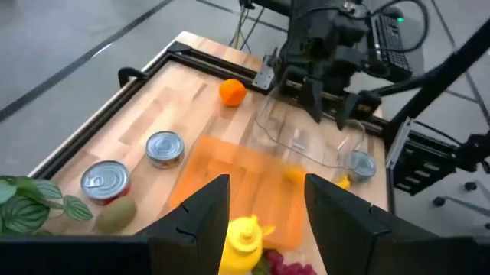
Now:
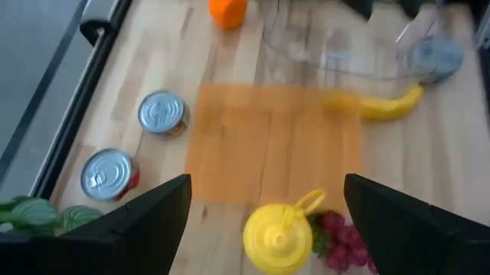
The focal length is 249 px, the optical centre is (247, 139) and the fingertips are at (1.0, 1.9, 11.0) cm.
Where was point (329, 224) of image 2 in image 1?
[272, 258]
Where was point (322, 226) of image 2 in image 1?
[267, 258]
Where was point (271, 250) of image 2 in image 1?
[239, 238]
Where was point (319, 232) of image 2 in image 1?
[264, 262]
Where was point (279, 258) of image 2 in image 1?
[243, 244]
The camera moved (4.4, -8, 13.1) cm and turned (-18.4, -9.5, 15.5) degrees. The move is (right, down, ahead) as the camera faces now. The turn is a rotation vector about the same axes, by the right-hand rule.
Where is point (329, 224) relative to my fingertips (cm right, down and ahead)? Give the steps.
Match in image 1: (272, 258)
Lens distortion: small
With the camera's turn undone = (272, 258) rotated by (18.4, 9.5, -15.5) degrees = (330, 158)
Shift in y = 158 - 224 = -66 px
Pixels from centre = 158 - 139 = 19 px
Depth = (focal length · move down - pixels from centre · move ahead) / shift = (249 · (-8) - 19 · 13.1) / (-66) = (-1992 - 248.9) / (-66) = -2240.9 / (-66) = 34.0 cm
Right of the camera ≈ 11.3 cm
Down from the camera ≈ 11.7 cm
From the fingertips = (right, down, depth) - fingertips = (11.3, 11.7, 34.0) - (1.0, 1.9, 11.0) = (10.3, 9.8, 23.0) cm
Would the fingertips close on that exact spot? no
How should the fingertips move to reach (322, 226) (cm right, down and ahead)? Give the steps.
Match in image 1: (267, 258)
Lens distortion: small
With the camera's turn undone = (267, 258) rotated by (18.4, 9.5, -15.5) degrees = (325, 159)
Shift in y = 159 - 226 = -67 px
Pixels from centre = 159 - 139 = 20 px
Depth = (focal length · move down - pixels from centre · move ahead) / shift = (249 · (-8) - 20 · 13.1) / (-67) = (-1992 - 262) / (-67) = -2254 / (-67) = 33.6 cm
Right of the camera ≈ 10.3 cm
Down from the camera ≈ 11.8 cm
From the fingertips = (right, down, depth) - fingertips = (10.3, 11.8, 33.6) - (1.0, 1.9, 11.0) = (9.3, 9.9, 22.6) cm
Would the fingertips close on that exact spot? no
